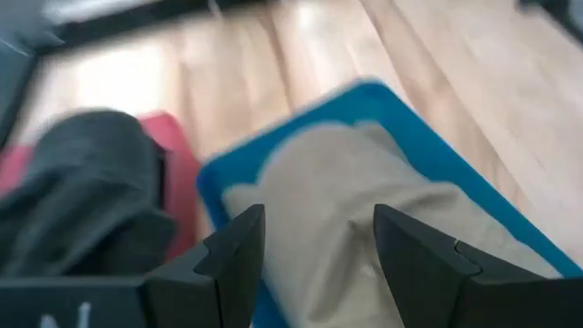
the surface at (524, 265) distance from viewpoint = 16.1 cm
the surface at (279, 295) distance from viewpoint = 19.8 cm
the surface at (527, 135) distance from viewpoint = 28.9 cm
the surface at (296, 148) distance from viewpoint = 23.6 cm
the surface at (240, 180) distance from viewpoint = 25.9 cm
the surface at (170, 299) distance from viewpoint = 4.0 cm
